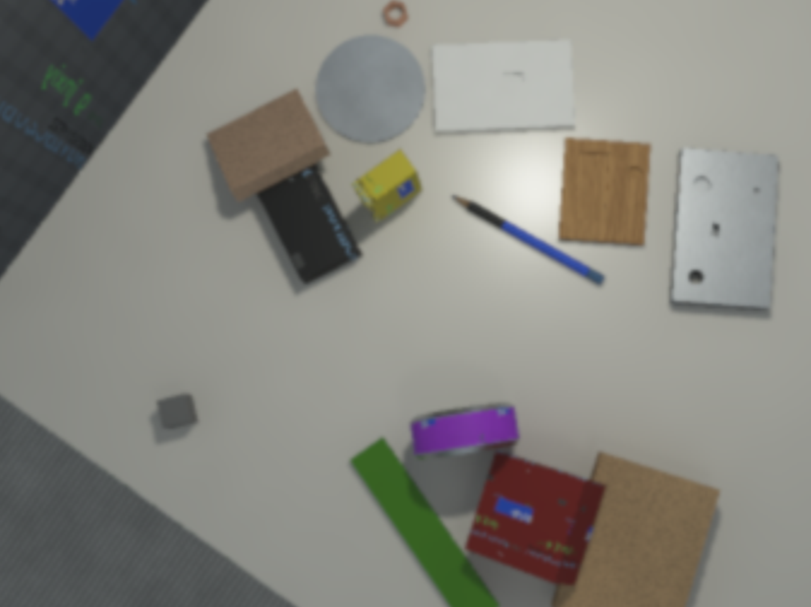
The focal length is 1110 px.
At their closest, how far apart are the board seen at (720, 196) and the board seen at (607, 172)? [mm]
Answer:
Approx. 24mm
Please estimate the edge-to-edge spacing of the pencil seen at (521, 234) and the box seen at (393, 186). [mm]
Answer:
Approx. 25mm
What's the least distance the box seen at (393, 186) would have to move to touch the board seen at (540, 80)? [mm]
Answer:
Approx. 39mm
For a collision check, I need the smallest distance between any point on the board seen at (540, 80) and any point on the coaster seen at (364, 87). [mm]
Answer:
Approx. 7mm
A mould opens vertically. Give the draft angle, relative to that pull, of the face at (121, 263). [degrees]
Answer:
Approx. 90 deg
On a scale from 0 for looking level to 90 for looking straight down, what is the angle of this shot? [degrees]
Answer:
Approx. 81 deg
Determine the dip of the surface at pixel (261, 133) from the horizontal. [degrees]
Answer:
Approx. 26 deg
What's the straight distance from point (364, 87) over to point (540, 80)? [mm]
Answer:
Approx. 151mm
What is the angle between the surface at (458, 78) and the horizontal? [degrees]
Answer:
Approx. 0 deg
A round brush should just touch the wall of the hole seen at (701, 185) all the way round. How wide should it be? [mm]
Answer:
Approx. 15mm
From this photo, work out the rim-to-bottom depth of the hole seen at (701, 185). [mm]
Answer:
Approx. 5mm
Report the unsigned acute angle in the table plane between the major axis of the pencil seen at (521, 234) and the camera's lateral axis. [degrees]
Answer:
Approx. 30 deg
